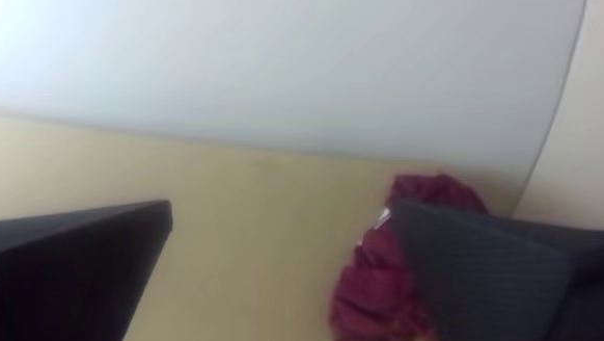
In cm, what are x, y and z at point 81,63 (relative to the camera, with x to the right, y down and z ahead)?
(-46.8, -21.2, 62.6)

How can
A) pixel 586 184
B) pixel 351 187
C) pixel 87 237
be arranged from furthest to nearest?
pixel 586 184
pixel 351 187
pixel 87 237

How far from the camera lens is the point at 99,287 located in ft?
0.219

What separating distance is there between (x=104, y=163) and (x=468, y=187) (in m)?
0.551

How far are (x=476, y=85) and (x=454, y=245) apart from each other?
0.641 m

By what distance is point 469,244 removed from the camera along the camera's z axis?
0.236ft

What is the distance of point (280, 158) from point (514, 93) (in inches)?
19.12

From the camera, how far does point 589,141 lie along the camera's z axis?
2.166 feet

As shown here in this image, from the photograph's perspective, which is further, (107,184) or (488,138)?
(488,138)

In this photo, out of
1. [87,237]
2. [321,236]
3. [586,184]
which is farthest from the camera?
[586,184]

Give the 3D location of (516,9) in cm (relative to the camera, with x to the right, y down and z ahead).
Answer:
(40.2, -27.8, 52.1)

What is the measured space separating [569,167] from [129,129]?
41.24 inches

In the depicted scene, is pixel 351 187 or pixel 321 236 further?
pixel 351 187

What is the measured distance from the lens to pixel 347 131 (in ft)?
2.249

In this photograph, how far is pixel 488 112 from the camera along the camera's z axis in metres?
0.648

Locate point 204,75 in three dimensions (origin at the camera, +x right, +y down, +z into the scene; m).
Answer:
(-0.181, -0.174, 0.630)

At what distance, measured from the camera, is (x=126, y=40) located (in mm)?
592

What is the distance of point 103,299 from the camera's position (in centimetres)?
6.8

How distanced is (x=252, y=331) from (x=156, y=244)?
268 millimetres

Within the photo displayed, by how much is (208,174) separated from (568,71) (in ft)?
2.432

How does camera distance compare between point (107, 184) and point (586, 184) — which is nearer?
point (107, 184)

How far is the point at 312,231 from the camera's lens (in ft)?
1.459

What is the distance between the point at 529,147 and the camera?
2.280 ft
